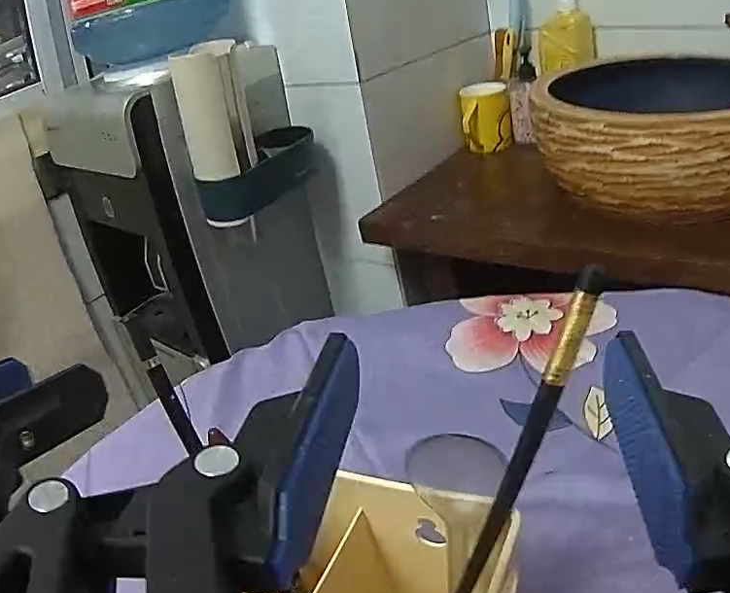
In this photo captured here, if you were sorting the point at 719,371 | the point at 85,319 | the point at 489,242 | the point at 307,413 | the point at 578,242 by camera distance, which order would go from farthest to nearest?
the point at 85,319 → the point at 489,242 → the point at 578,242 → the point at 719,371 → the point at 307,413

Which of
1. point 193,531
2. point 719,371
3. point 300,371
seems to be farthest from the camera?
point 300,371

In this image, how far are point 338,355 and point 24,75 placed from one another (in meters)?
1.083

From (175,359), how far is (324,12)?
0.593 m

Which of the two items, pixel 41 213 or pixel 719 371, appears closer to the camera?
pixel 719 371

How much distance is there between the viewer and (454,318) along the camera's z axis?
0.569 meters

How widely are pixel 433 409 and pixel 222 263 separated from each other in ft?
1.640

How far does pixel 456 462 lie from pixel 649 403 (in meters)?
0.118

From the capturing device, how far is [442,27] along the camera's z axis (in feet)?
3.036

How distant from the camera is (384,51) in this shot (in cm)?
83.4

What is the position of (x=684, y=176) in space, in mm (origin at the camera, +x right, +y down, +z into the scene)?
(343, -123, 569)

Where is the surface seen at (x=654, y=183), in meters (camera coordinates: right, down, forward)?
(0.316, -0.119, 0.592)

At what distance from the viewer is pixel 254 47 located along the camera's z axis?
2.795 feet

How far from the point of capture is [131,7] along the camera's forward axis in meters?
0.716

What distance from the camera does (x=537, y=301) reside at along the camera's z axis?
1.862 feet

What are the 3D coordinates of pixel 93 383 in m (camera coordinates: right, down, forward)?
(-0.084, 0.029, 0.171)

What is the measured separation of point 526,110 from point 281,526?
3.134 ft

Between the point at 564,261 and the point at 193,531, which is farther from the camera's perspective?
the point at 564,261

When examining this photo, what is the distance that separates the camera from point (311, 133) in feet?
2.797

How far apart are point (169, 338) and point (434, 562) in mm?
817

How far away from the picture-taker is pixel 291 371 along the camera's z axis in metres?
0.547

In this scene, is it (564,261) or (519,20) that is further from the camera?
(519,20)

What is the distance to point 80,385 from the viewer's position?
0.166m
